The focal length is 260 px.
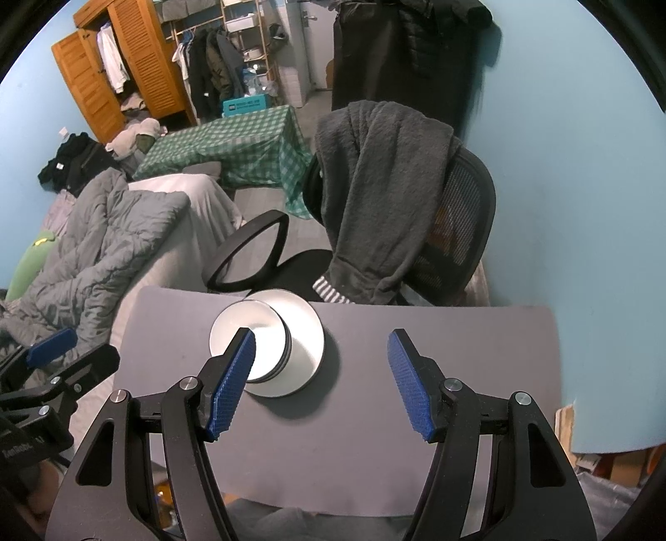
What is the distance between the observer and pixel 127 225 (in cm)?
83.9

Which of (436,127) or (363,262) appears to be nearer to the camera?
(436,127)

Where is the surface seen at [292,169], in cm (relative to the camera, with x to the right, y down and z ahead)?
(-16.8, -56.9, 137.0)

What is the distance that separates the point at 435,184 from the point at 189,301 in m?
0.516

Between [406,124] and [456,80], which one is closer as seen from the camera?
[406,124]

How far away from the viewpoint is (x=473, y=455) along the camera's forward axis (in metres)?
0.048

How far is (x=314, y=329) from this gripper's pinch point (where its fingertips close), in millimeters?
246

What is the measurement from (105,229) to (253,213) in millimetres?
863

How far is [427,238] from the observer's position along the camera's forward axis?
0.483m

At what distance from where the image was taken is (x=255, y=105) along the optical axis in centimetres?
153.7

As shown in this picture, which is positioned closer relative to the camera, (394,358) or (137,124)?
(394,358)

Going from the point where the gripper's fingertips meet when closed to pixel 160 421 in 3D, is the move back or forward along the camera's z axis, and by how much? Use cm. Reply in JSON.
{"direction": "back", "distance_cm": 6.6}

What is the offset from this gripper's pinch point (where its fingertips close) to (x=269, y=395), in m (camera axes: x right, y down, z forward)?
(-0.077, 0.143, 0.201)

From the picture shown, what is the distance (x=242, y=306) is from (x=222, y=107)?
1.923m

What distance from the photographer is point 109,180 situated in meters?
1.028

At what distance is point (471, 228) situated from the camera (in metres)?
0.382

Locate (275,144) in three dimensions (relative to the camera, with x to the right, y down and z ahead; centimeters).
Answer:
(-26.4, -70.3, 130.1)

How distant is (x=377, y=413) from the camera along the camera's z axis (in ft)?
1.137

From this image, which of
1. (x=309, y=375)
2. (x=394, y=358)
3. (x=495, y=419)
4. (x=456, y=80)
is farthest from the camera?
(x=456, y=80)

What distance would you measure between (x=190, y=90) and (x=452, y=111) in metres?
1.843

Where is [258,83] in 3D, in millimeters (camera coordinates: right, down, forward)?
(-470, -1369, 1470)

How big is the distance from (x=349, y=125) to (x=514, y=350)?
1.719 ft

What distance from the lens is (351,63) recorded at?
0.639 m

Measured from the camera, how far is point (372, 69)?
2.137 feet

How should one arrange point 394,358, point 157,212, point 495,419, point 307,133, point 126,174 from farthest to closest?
point 307,133
point 126,174
point 157,212
point 394,358
point 495,419

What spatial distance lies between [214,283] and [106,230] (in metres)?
0.859

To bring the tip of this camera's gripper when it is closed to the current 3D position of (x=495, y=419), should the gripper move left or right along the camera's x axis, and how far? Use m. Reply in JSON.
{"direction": "right", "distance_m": 0.059}
